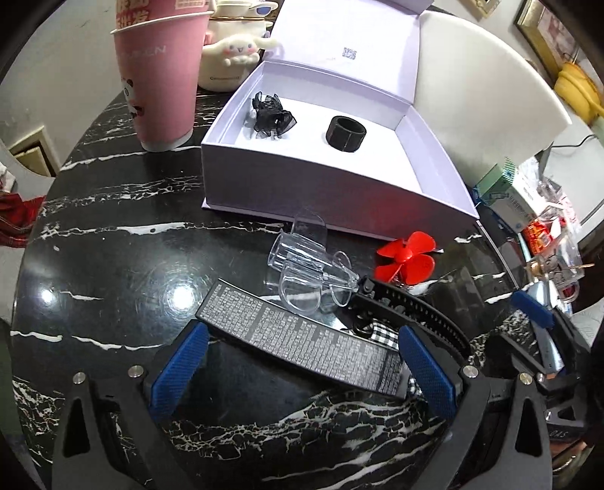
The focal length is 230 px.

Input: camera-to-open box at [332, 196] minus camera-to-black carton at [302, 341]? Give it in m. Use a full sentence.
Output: Taking the black carton at [302, 341] as the reference, the open box at [332, 196] is farther away by 0.043 metres.
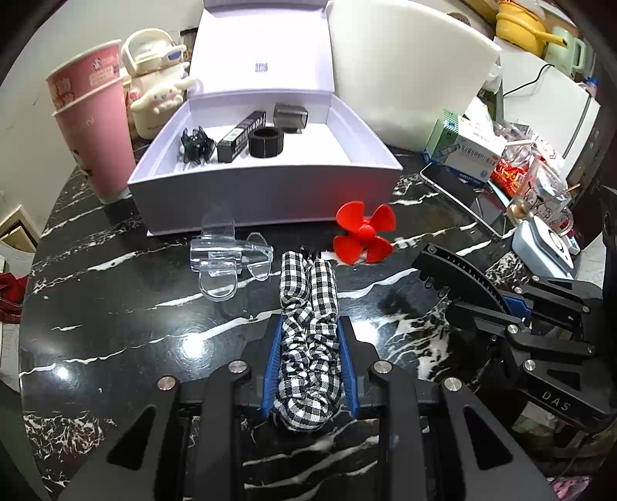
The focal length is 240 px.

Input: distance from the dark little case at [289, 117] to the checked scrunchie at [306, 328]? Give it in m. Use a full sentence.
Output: As the crow flies, the dark little case at [289, 117] to the checked scrunchie at [306, 328] is 0.291 metres.
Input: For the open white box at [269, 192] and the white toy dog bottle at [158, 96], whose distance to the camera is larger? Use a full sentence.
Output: Checking the open white box at [269, 192] against the white toy dog bottle at [158, 96], the farther from the camera turns out to be the white toy dog bottle.
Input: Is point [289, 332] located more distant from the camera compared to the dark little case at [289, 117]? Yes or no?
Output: no
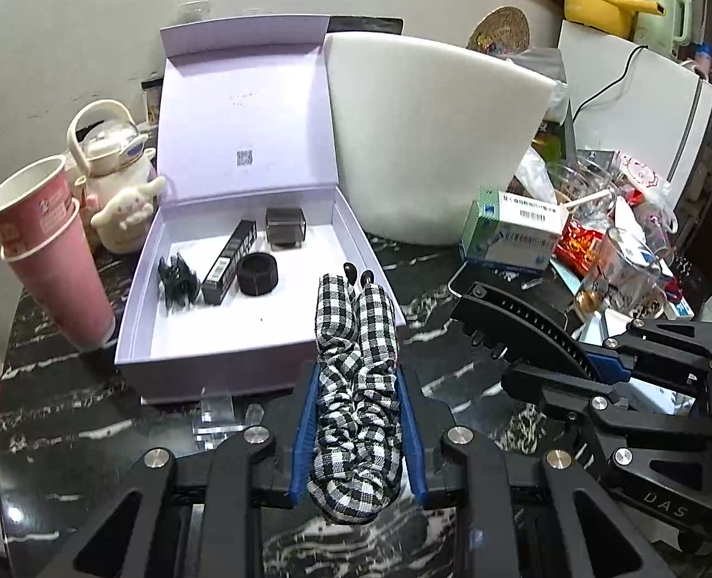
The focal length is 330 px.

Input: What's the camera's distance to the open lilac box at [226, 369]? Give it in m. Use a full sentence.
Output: The estimated depth of the open lilac box at [226, 369] from the camera is 0.222 metres.
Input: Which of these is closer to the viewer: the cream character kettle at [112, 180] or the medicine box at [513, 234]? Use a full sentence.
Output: Checking the cream character kettle at [112, 180] against the medicine box at [513, 234], the one with less depth is the cream character kettle.
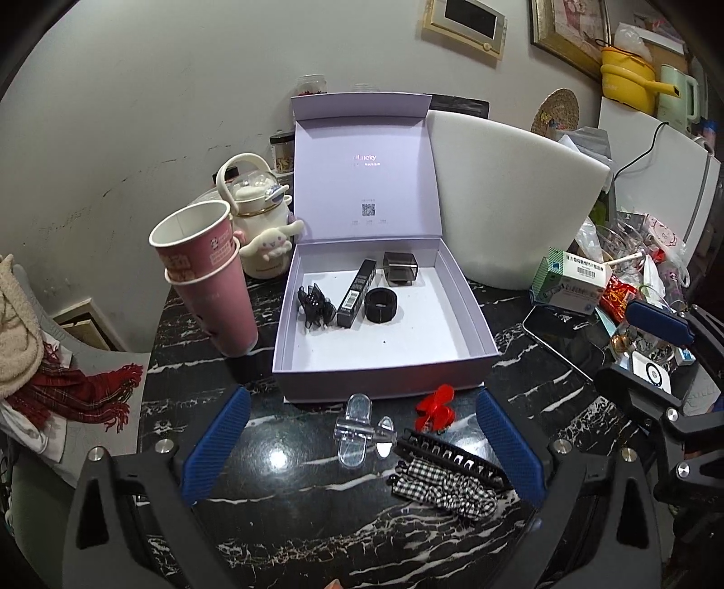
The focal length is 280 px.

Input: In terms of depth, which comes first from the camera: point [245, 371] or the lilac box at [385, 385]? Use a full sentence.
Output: Checking point [245, 371] against the lilac box at [385, 385], the one with less depth is the lilac box at [385, 385].
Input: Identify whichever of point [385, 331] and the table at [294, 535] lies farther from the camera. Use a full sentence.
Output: For point [385, 331] versus the table at [294, 535], the deeper object is point [385, 331].
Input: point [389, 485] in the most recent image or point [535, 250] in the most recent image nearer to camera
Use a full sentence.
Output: Of point [389, 485] in the most recent image and point [535, 250] in the most recent image, the shallower in depth is point [389, 485] in the most recent image.
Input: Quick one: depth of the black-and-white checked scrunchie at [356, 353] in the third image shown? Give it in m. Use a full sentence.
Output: The scene depth at the black-and-white checked scrunchie at [356, 353] in the third image shown is 0.115 metres.
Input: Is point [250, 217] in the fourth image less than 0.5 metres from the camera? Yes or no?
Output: yes
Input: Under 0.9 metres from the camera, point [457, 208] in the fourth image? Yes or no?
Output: yes
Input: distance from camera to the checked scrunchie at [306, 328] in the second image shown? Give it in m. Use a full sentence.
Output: The photo places the checked scrunchie at [306, 328] in the second image shown at a depth of 0.110 metres.
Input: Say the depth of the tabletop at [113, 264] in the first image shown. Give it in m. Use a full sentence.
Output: The range from the camera to the tabletop at [113, 264] in the first image shown is 0.123 metres.
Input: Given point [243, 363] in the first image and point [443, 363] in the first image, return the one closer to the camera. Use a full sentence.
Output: Between point [243, 363] in the first image and point [443, 363] in the first image, the one closer to the camera is point [443, 363] in the first image.
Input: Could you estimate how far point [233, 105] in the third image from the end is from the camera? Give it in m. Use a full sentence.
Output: The distance from the camera to point [233, 105] in the third image from the end is 0.280 metres.
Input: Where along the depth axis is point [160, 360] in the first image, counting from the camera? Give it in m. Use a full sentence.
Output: The distance from the camera to point [160, 360] in the first image is 0.070 metres.
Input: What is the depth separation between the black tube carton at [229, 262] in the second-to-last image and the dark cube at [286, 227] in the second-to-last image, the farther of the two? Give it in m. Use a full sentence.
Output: The dark cube at [286, 227] in the second-to-last image is farther from the camera than the black tube carton at [229, 262] in the second-to-last image by 0.049 metres.
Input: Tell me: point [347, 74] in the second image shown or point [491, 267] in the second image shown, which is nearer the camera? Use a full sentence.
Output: Of point [347, 74] in the second image shown and point [491, 267] in the second image shown, the one in front from the camera's view is point [491, 267] in the second image shown.
